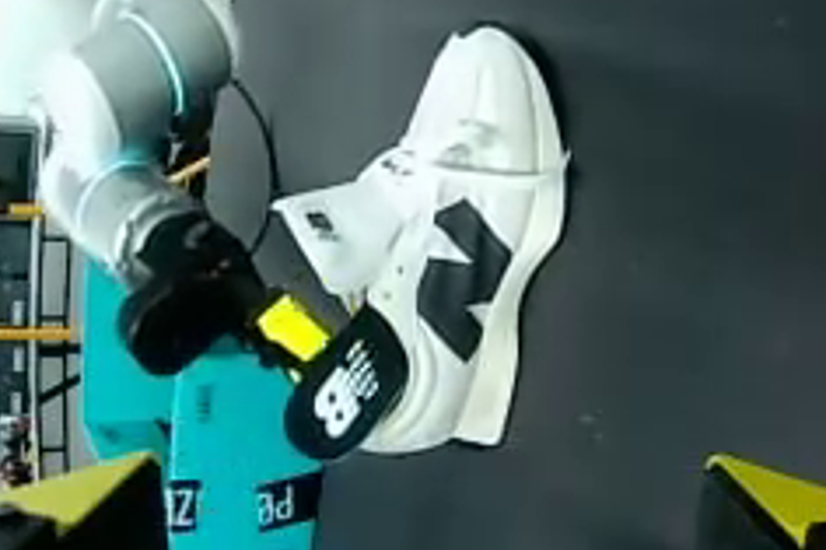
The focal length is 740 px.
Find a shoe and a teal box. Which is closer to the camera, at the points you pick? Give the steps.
Shoe: at (442, 236), depth ≈ 44.5 cm
Teal box: at (239, 481), depth ≈ 62.9 cm
Depths: 44.5 < 62.9
Answer: shoe
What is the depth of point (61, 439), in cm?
326.3
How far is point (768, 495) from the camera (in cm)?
9.1
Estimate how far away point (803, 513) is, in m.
0.08
